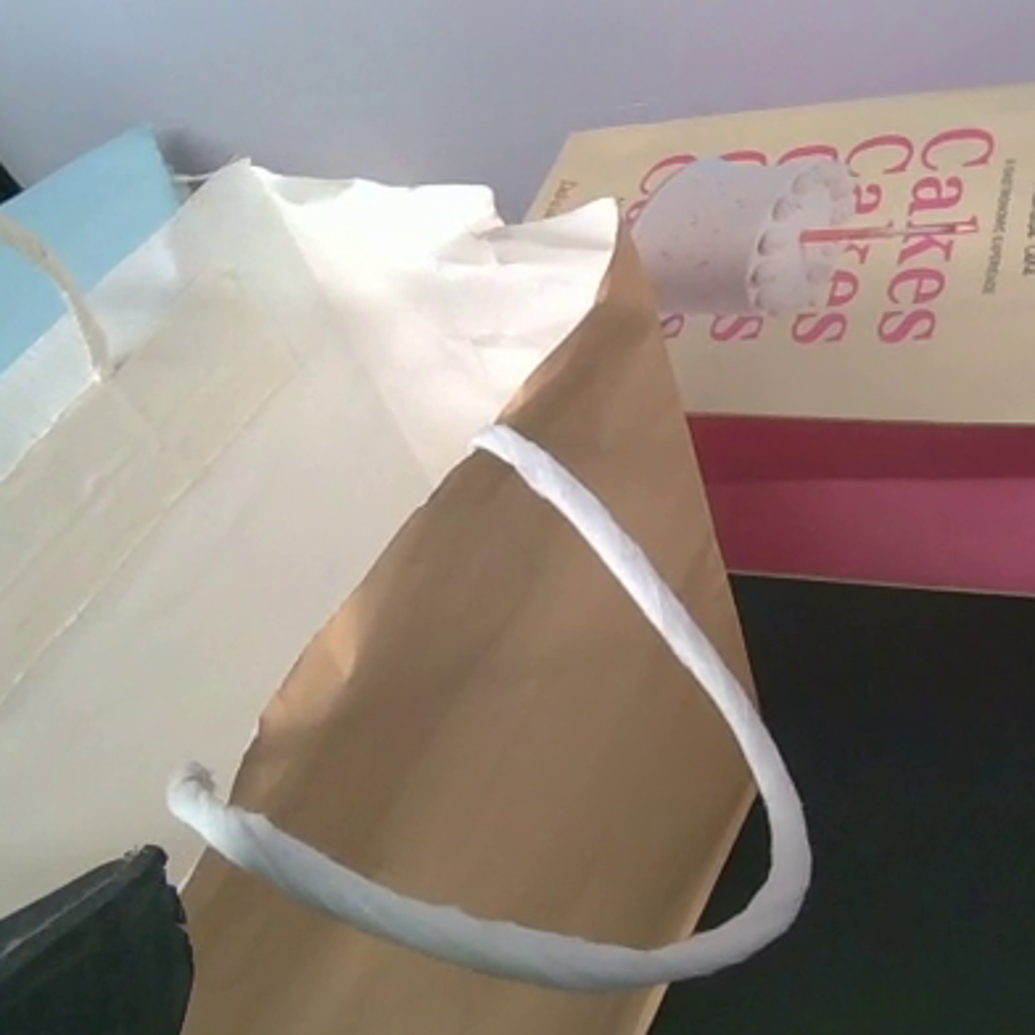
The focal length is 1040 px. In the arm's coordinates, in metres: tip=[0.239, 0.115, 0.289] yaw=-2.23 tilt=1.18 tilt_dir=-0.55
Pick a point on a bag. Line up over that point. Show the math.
Bag: pixel (215, 508)
Spot straight below the gripper: (673, 930)
Offset right in the image ≈ -0.142 m
Offset up in the image ≈ 0.152 m
Image right, in the arm's axes = (cos(yaw), sin(yaw)) = (cos(-2.23), sin(-2.23)) = (-0.612, -0.790)
Image up, in the arm's axes = (-sin(yaw), cos(yaw)) = (0.790, -0.612)
Move = offset right × image right + offset up × image up = -0.142 × (-0.612, -0.790) + 0.152 × (0.790, -0.612) = (0.207, 0.019) m
Target = tip + move = (0.239, 0.115) + (0.207, 0.019) = (0.446, 0.134) m
Length of the move = √(0.207² + 0.019²) = 0.208 m
Lined up already (within 0.02 m)? 0.208 ≥ 0.02, so no
